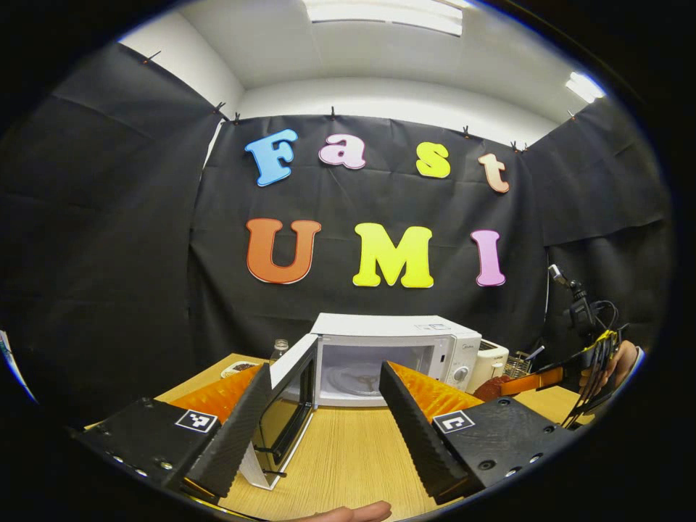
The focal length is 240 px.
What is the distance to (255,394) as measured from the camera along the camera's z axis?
0.10 m

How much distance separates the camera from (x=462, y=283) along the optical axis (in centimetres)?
92.8

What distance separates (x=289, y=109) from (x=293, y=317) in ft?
4.35

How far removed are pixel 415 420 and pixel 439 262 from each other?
0.97 metres

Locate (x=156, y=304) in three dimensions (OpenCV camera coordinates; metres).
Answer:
(-0.691, 0.181, 0.614)

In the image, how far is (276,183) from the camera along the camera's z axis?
3.120ft

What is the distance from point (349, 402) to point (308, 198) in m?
0.88

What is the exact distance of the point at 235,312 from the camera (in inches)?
32.85

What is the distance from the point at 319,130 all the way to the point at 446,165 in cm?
69.4

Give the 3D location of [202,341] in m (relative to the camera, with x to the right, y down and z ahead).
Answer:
(-0.615, 0.395, 0.793)

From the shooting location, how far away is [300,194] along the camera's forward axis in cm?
95.9

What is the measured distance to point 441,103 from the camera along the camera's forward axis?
118.9 cm

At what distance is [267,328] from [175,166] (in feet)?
2.81

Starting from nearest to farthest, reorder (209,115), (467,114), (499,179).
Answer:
(209,115) → (499,179) → (467,114)

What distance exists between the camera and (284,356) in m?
0.33

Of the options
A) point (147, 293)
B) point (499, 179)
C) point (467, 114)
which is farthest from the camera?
point (467, 114)

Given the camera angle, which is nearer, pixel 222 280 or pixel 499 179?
pixel 222 280

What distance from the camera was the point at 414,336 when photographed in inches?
18.30

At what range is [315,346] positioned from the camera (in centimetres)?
42.6

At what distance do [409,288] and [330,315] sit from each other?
1.357 ft

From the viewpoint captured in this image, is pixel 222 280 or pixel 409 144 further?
pixel 409 144

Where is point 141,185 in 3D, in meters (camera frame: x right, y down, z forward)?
(-0.729, -0.312, 0.533)
